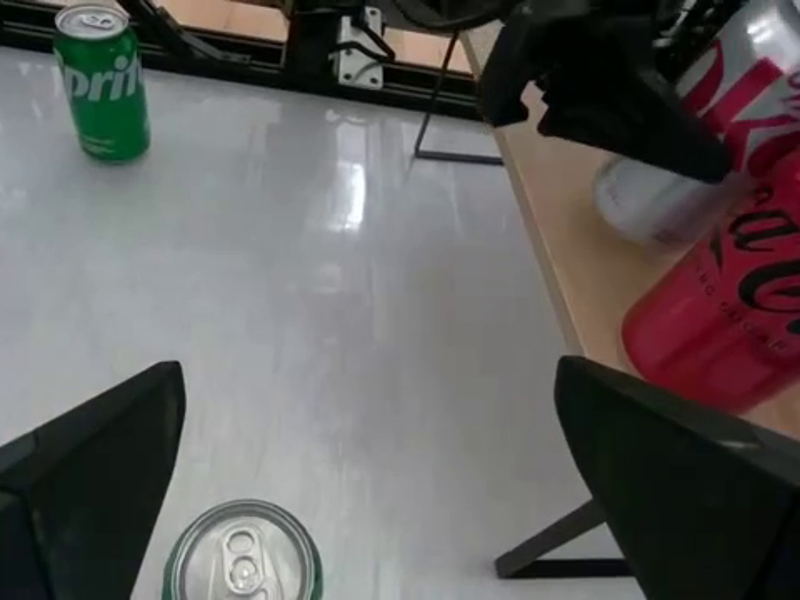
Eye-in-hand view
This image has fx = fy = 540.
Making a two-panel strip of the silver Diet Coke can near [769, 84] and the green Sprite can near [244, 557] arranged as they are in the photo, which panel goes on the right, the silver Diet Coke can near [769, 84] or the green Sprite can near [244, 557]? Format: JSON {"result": "the silver Diet Coke can"}
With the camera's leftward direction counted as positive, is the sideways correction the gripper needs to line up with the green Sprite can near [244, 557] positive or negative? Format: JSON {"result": "positive"}
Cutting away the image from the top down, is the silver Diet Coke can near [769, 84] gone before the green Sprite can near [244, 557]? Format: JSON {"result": "yes"}
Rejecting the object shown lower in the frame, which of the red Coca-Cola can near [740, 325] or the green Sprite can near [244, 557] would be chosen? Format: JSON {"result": "the red Coca-Cola can"}
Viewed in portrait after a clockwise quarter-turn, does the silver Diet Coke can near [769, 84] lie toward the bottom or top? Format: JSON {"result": "bottom"}
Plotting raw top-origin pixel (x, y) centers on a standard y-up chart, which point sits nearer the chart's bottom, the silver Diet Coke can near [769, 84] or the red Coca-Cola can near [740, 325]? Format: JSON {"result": "the silver Diet Coke can"}
